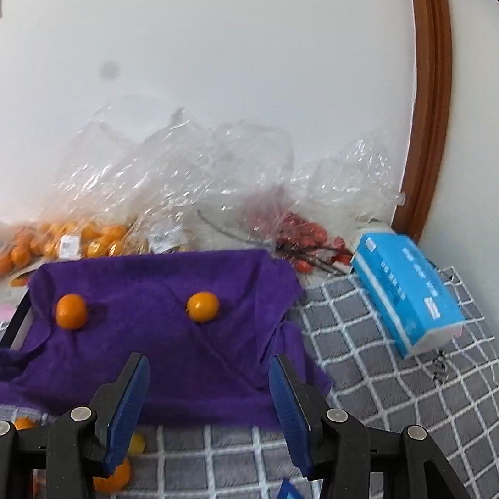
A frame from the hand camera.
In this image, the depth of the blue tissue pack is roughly 0.232 metres.
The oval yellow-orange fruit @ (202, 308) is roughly 0.035 metres across.
